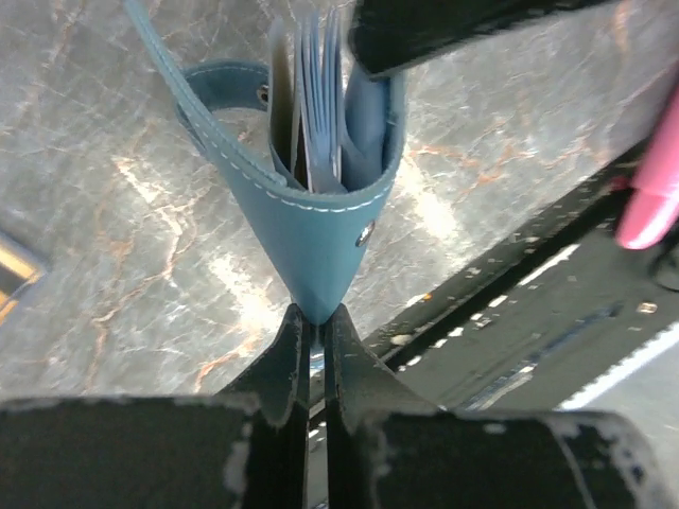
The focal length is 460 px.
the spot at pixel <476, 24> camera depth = 8.7 cm
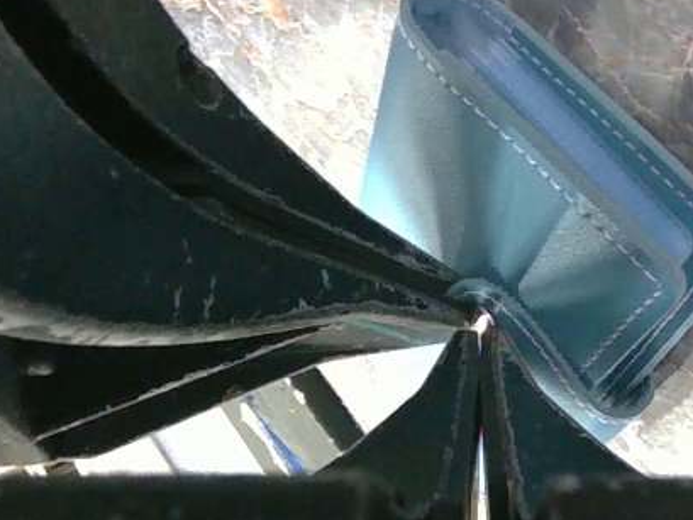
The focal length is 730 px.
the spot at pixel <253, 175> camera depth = 10.3 cm
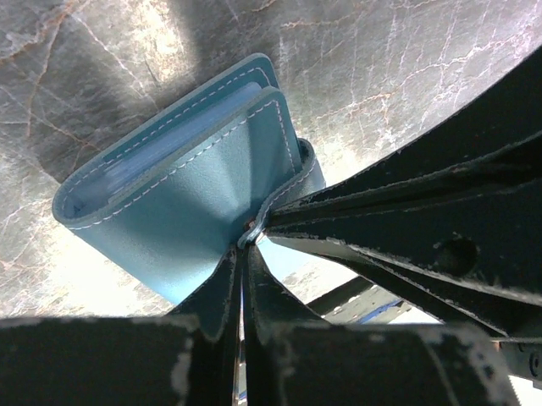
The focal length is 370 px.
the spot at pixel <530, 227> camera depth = 6.0 cm
